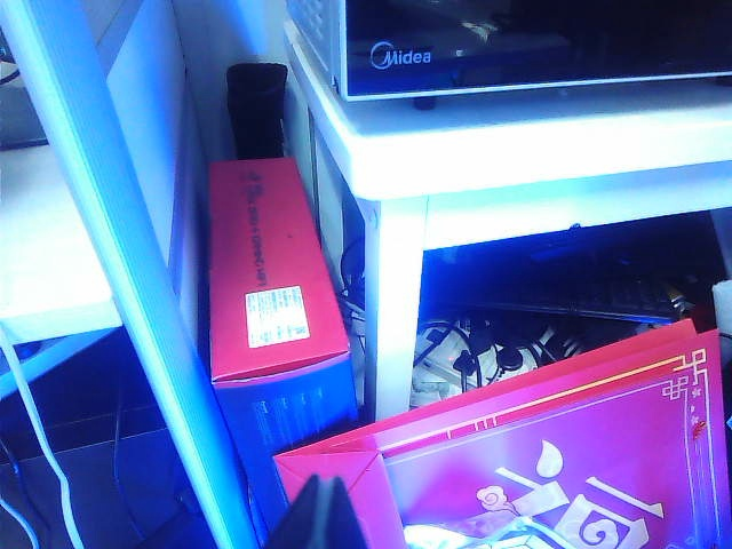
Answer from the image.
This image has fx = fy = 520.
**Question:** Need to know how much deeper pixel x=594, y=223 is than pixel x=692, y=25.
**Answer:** Just about 8.3 centimeters.

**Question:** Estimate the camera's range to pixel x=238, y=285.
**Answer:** Depth: 47.9 centimeters.

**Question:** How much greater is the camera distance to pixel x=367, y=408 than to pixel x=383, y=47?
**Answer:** My estimate is 21.9 centimeters.

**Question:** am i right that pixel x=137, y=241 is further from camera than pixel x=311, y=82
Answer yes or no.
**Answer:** No

